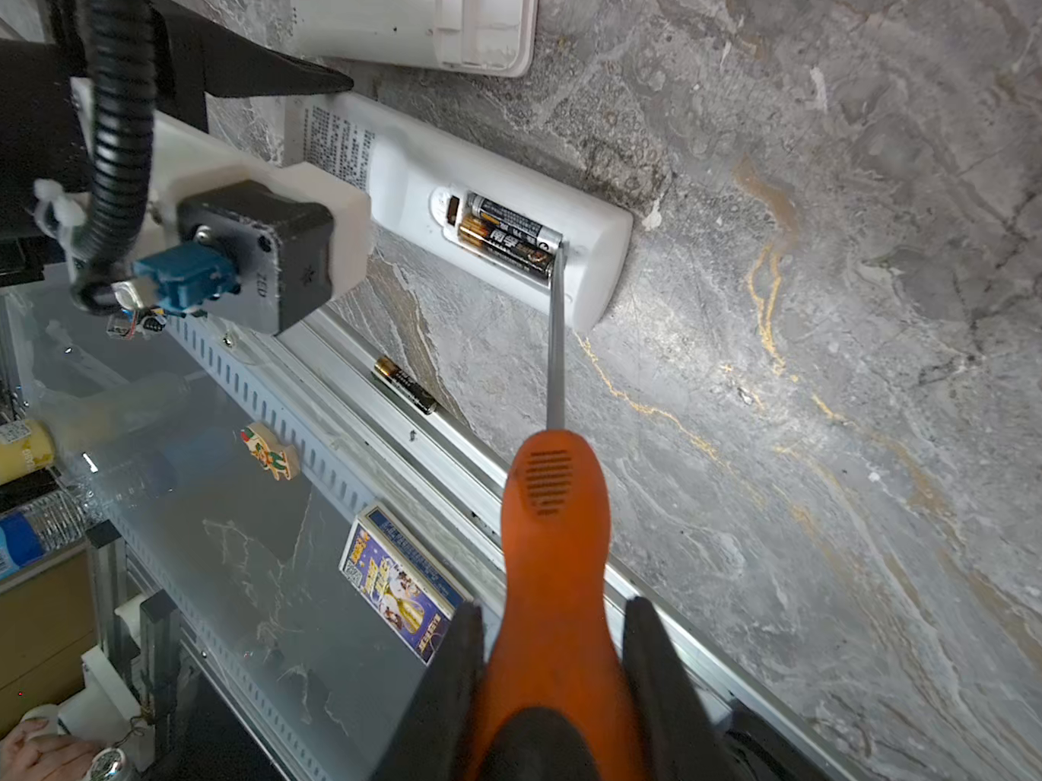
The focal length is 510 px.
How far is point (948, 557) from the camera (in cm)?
17.8
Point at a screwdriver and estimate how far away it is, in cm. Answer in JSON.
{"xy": [560, 677], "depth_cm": 6.7}
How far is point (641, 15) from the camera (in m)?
0.180
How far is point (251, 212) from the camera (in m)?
0.132
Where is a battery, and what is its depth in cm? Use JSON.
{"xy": [505, 218], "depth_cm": 20.7}
